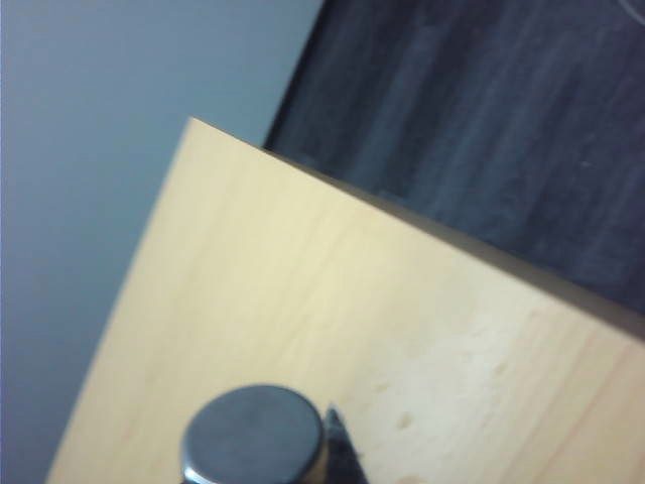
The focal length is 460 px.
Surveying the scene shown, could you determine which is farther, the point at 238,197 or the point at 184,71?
the point at 184,71

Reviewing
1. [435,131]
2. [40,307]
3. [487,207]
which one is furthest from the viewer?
[40,307]

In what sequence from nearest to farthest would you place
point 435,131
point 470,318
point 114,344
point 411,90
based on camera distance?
point 470,318, point 114,344, point 435,131, point 411,90

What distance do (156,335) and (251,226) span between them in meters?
0.199

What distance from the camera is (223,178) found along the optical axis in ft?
1.626

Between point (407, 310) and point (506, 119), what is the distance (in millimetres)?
986

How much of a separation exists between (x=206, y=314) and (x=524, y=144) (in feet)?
2.905

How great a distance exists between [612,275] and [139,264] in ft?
2.721

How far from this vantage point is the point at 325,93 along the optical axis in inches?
67.56

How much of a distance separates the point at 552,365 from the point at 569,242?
837 mm

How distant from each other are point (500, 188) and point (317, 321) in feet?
2.894

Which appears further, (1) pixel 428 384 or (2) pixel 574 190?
(2) pixel 574 190

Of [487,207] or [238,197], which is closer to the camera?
[238,197]

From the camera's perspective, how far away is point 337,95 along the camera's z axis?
5.442ft

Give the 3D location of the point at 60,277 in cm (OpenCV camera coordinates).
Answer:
(-92.0, 12.8, 158.6)

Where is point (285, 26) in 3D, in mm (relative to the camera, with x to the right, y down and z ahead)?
(-164, -826, 1778)

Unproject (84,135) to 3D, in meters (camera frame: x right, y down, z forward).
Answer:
(-0.786, -0.338, 1.484)

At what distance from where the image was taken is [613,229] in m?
0.885

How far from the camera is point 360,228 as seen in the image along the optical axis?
12.41 inches

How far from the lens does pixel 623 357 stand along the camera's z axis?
18.3cm

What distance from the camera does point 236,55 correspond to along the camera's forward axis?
1.698 metres

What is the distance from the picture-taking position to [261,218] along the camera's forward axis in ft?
1.369

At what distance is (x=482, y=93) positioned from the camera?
1.181 meters
